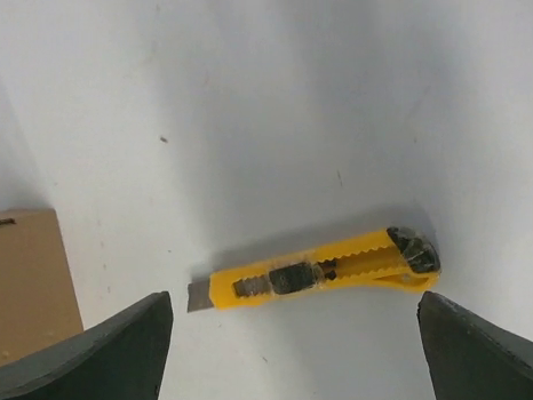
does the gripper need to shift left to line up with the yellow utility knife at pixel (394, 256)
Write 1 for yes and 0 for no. 0
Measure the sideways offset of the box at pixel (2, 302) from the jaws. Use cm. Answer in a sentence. To line the gripper up with the box, it needs to move 17.7 centimeters to the left.
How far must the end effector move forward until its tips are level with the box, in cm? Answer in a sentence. The forward offset of the box from the gripper's fingertips along the tool axis is 6.4 centimeters.
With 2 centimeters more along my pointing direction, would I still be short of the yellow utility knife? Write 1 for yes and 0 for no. 1
